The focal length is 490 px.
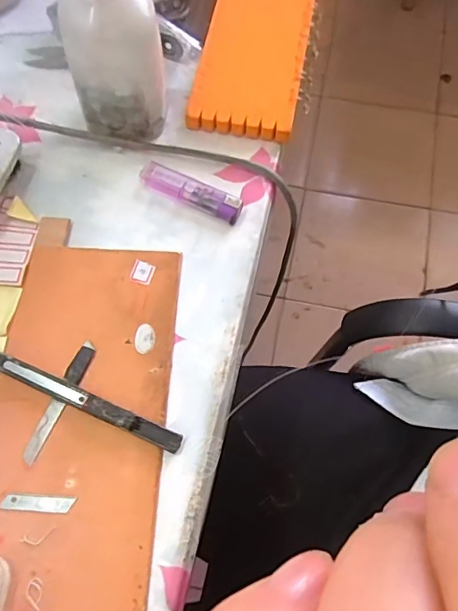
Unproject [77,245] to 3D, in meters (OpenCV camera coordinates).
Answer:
(-0.105, -0.039, 0.349)

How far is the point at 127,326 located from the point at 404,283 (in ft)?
2.985

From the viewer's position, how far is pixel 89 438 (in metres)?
0.285

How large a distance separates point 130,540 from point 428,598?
247 mm

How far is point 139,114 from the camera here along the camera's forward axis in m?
0.369

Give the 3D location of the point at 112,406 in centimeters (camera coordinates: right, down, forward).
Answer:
(-6.8, 6.2, 28.4)

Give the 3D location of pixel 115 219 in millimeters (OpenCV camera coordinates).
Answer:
(-81, -58, 360)

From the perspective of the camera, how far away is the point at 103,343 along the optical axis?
0.312 metres

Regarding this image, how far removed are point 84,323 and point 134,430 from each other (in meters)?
0.080

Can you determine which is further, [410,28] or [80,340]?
[410,28]

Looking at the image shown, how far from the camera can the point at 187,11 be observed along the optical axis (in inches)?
17.44

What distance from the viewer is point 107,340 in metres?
0.314

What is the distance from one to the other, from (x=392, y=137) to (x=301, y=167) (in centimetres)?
29.4

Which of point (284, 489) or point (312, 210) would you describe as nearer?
point (284, 489)

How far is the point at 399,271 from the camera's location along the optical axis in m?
1.113

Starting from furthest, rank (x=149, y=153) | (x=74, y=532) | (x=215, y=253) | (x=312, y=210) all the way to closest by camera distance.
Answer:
(x=312, y=210)
(x=149, y=153)
(x=215, y=253)
(x=74, y=532)

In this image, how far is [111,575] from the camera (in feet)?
0.822

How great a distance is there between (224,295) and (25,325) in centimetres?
13.0

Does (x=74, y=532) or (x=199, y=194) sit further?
(x=199, y=194)

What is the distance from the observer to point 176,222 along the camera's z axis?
0.357 m

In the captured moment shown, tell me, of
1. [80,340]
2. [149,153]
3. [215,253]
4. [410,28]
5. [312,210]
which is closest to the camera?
[80,340]

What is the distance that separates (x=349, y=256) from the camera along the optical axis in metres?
1.124

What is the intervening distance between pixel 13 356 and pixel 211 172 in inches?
7.42
